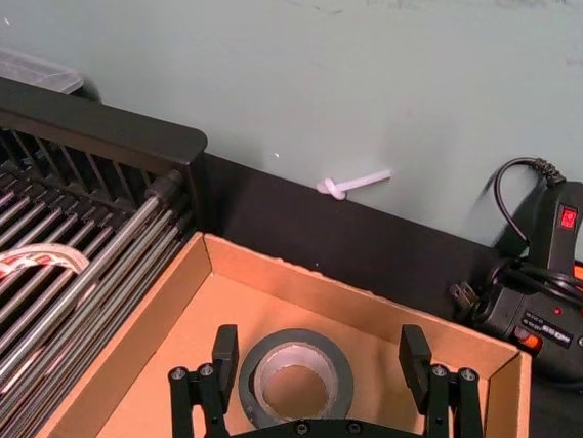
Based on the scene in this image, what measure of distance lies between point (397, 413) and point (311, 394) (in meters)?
0.048

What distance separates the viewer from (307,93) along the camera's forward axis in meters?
0.292

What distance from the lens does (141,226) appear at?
0.722 feet

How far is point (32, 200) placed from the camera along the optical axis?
1.050 feet

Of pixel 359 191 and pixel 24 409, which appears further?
pixel 359 191

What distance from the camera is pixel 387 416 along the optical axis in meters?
0.220

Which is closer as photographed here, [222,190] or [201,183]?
[201,183]

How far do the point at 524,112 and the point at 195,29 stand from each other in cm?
23.2

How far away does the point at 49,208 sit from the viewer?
1.033 ft

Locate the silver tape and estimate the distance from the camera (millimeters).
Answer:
[295,380], 235 millimeters

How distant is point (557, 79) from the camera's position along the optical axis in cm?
21.0

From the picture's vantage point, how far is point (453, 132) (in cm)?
25.9

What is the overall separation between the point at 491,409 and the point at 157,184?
0.221 meters

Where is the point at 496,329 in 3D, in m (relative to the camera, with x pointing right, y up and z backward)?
(0.112, -0.061, -0.217)

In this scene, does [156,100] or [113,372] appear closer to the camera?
[113,372]

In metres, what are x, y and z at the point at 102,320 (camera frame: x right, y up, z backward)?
(-0.098, -0.053, -0.213)

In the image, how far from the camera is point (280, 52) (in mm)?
279

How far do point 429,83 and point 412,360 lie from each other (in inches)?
6.54
